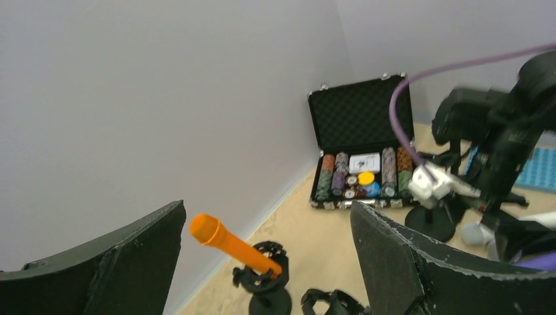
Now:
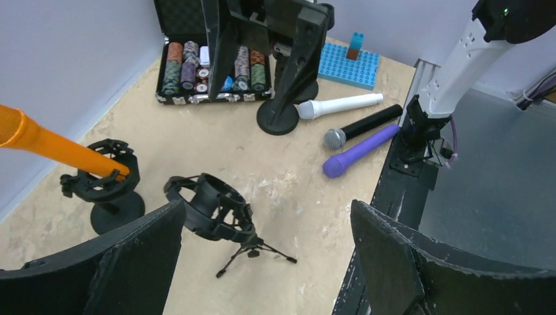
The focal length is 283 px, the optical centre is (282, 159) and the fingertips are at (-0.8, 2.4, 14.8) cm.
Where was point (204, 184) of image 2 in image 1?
[336, 302]
